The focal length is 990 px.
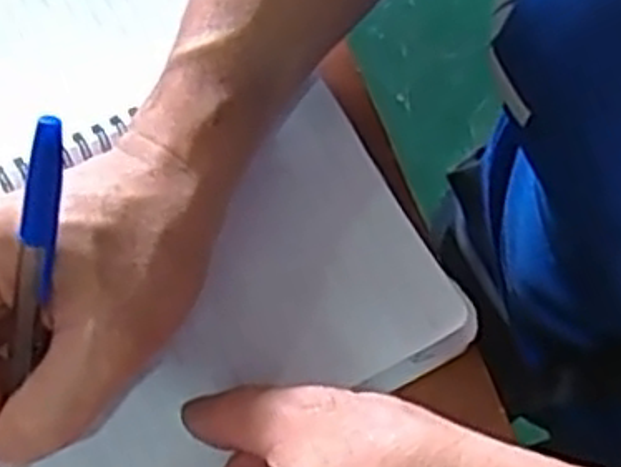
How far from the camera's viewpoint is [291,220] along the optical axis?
39.8 centimetres

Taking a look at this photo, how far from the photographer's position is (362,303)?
1.242 feet

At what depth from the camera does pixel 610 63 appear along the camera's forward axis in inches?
12.47

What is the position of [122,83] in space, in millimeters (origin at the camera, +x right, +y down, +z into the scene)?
(-80, -63, 413)

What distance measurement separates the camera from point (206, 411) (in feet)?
1.177

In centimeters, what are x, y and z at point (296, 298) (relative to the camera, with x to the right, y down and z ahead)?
(-0.6, 2.4, 38.0)

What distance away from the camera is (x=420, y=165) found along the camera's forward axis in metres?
1.610

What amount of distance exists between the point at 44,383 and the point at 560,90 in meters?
0.203

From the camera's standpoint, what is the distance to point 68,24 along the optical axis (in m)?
0.425

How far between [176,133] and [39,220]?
62 mm

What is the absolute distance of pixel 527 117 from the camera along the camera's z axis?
0.388 meters

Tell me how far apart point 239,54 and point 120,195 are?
6.7cm

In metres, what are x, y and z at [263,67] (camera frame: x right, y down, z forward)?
(-0.017, -0.061, 0.358)

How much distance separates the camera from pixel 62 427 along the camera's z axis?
0.314 m

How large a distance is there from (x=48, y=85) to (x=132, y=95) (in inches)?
1.38

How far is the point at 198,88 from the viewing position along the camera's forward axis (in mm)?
343
